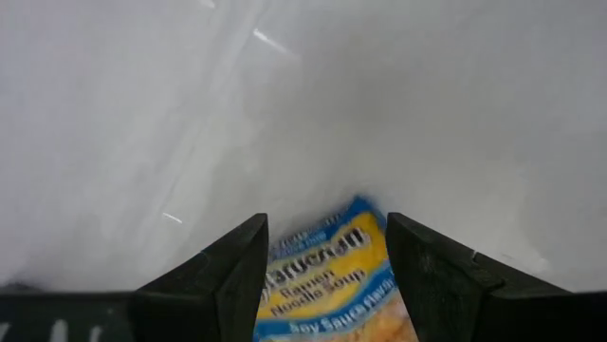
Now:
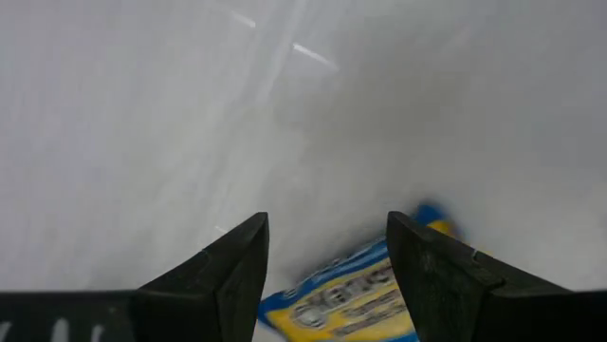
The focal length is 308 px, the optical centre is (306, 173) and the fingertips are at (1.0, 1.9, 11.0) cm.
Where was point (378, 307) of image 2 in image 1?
[312, 287]
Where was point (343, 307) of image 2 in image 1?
[283, 287]
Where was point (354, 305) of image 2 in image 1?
[291, 286]
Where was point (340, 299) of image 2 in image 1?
[280, 281]
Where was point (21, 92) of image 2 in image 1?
out of view
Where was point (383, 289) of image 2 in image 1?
[315, 271]
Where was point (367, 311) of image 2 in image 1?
[302, 290]
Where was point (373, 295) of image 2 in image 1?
[307, 277]
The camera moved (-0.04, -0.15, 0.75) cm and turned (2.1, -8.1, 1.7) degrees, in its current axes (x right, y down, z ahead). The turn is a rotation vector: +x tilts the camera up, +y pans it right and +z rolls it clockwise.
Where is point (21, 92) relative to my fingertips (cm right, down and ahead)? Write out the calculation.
Match in image 1: out of view, so can't triangulate
Estimated depth ≈ 20.0 cm
Right of the camera ≈ -18.8 cm
Down from the camera ≈ -5.3 cm
Offset = (right, down, depth) - fingertips = (-18.8, -5.3, 20.0) - (1.0, 1.9, 11.0) = (-19.8, -7.2, 9.0) cm
Between the fingers? no
